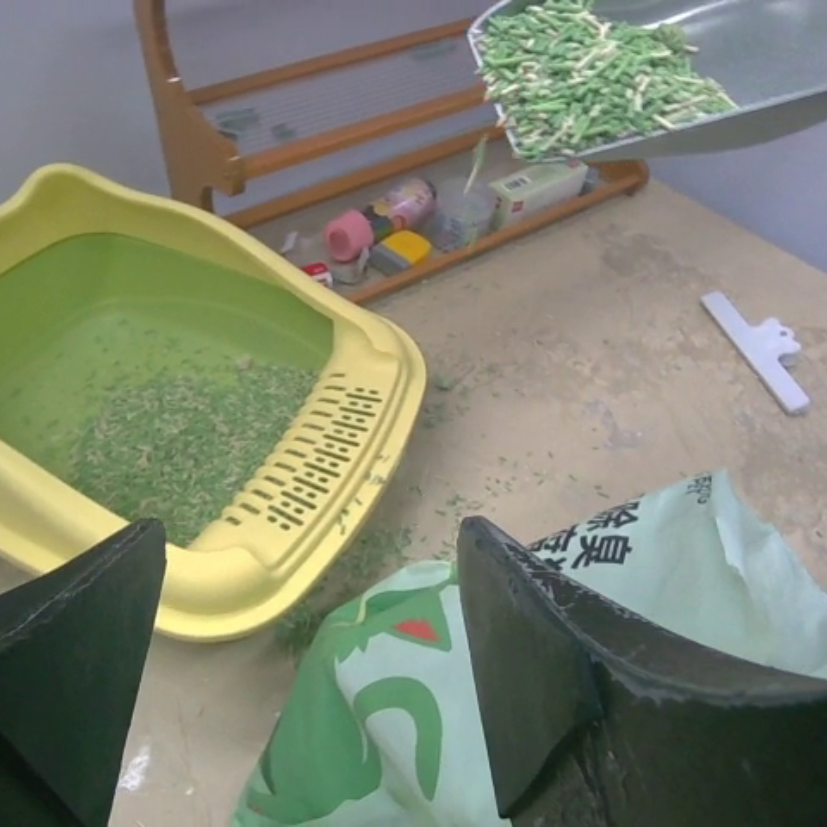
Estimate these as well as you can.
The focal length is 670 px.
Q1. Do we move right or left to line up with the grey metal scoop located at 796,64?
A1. right

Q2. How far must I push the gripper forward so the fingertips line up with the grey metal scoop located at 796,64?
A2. Looks like 12.4 cm.

